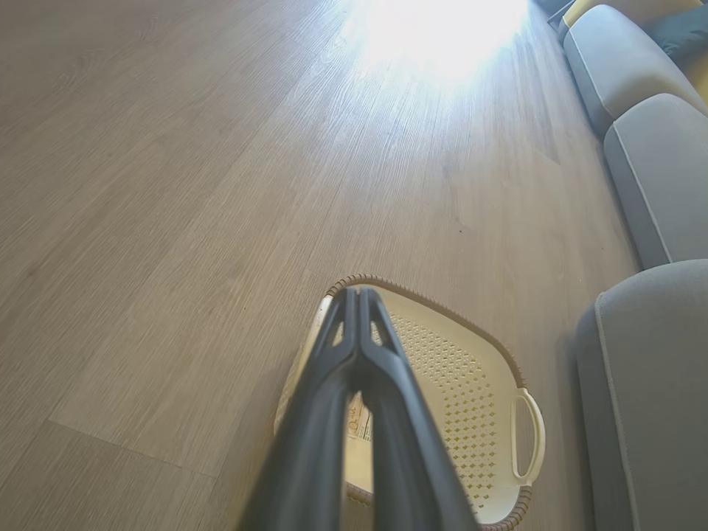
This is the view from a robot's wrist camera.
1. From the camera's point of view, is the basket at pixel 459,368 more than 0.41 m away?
yes
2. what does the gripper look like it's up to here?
Probably handling a basket or its contents
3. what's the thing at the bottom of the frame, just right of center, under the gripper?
It's a cream plastic basket with a perforated pattern and a brown stitched-looking rim.
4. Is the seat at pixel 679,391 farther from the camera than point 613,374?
no
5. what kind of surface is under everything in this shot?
It's a light brown wood-look plank floor.
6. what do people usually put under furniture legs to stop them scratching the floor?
Felt pads
